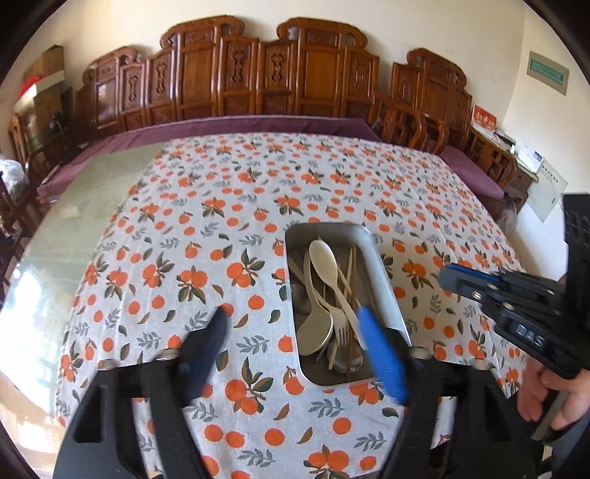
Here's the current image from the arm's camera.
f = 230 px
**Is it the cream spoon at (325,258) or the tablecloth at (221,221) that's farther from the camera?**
The tablecloth.

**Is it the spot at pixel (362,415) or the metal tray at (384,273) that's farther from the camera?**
The metal tray at (384,273).

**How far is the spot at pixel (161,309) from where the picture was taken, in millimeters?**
260 millimeters.

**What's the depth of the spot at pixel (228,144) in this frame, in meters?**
0.572 meters.

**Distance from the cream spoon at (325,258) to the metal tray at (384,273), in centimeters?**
8.0 centimeters.

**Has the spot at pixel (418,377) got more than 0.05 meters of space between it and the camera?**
Yep.

